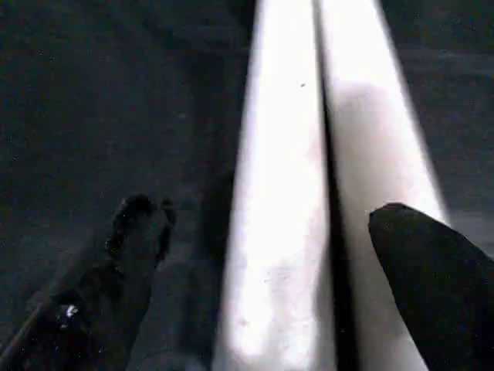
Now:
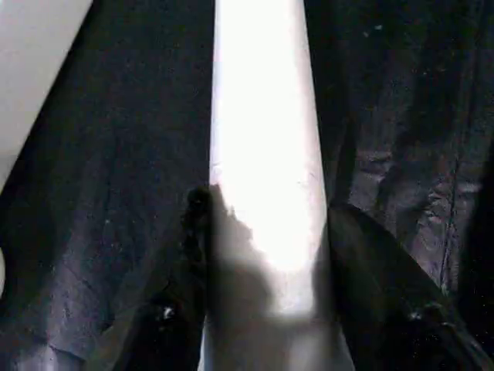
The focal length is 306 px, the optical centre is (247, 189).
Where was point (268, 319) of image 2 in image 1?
out of view
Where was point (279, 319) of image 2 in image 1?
out of view
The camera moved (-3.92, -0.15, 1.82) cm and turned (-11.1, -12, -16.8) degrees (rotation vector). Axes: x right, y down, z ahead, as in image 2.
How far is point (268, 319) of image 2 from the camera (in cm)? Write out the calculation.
Same point in image 1: out of view, so can't triangulate
Estimated depth ≈ 7.9 cm
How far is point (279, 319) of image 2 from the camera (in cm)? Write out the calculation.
Same point in image 1: out of view, so can't triangulate
Estimated depth ≈ 7.9 cm
